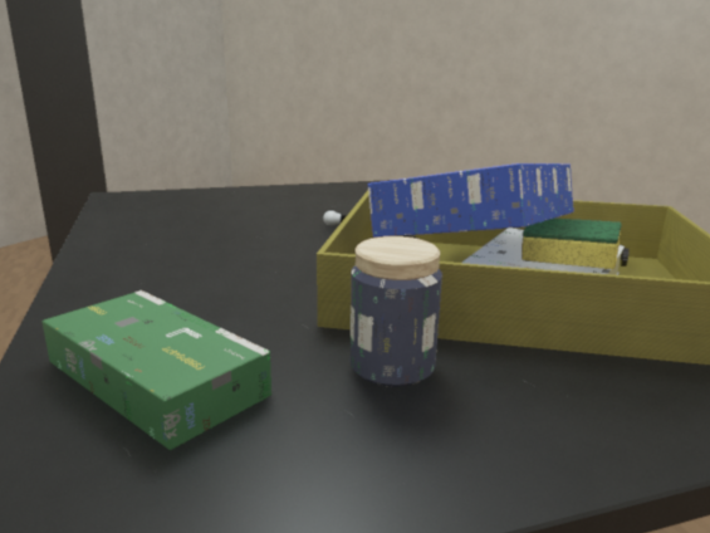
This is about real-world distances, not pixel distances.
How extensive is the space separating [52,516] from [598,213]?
2.272 ft

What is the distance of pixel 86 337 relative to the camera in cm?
44.7

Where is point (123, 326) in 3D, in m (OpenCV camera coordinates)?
(-0.187, 0.048, 0.467)

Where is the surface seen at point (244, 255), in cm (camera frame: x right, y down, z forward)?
(-14.6, -1.4, 75.8)

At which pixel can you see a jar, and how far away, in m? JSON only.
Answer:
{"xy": [395, 311], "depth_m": 0.429}

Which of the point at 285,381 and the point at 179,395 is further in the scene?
the point at 285,381

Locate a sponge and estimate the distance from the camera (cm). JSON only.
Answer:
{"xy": [572, 243], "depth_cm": 60.7}

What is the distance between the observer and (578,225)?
63.5 centimetres

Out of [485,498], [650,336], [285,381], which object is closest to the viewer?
[485,498]

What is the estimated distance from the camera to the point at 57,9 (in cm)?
193.4

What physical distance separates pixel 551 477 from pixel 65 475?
30.3cm

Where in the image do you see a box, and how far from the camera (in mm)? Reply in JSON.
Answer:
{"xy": [158, 365], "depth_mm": 409}

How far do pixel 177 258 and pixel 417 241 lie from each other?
0.394 m

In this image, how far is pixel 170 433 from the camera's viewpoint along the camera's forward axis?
0.377 m

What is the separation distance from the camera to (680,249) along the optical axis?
68.6 centimetres

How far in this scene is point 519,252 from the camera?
67.0 centimetres

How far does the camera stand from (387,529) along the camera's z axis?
318 mm

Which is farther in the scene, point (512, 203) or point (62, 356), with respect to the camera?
point (512, 203)

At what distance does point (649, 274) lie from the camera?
706mm

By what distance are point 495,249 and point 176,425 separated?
431mm
